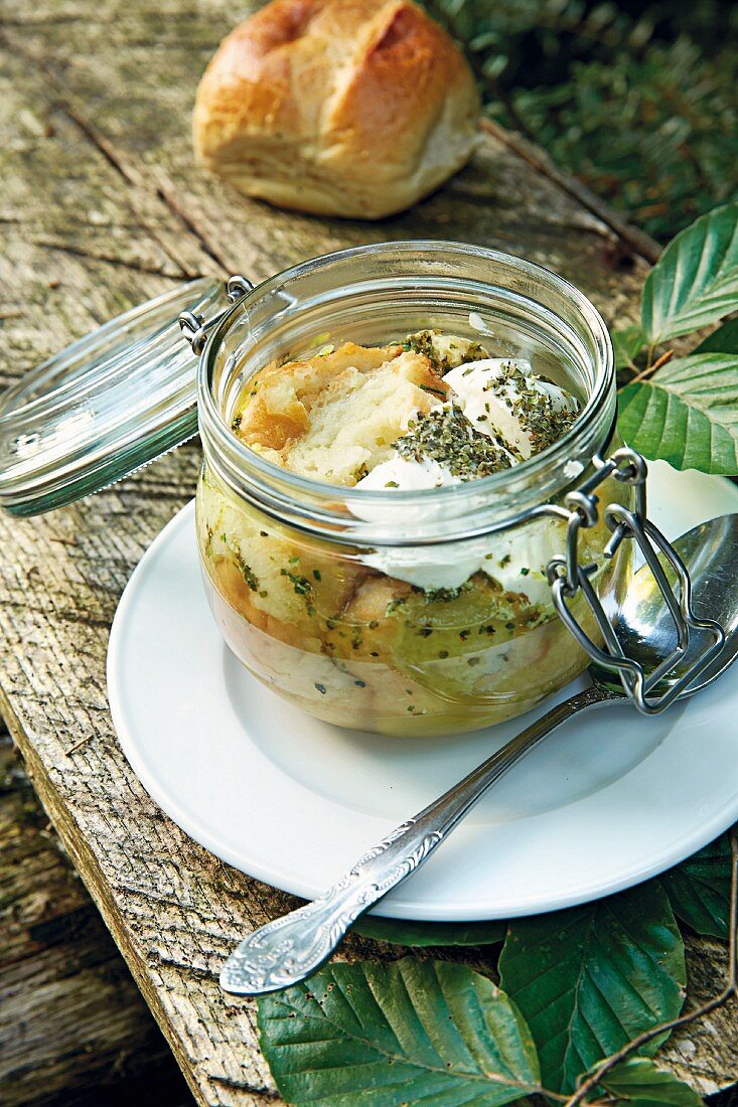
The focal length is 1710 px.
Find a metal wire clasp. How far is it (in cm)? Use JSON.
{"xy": [649, 549], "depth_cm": 41.3}
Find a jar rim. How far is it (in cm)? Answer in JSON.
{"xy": [423, 495], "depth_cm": 40.2}
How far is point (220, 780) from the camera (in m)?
0.448
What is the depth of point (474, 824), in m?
0.436
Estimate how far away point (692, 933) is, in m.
0.435
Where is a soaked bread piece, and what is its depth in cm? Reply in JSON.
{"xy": [338, 409], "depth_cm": 46.5}
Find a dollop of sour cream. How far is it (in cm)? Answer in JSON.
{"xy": [438, 475], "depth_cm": 43.1}
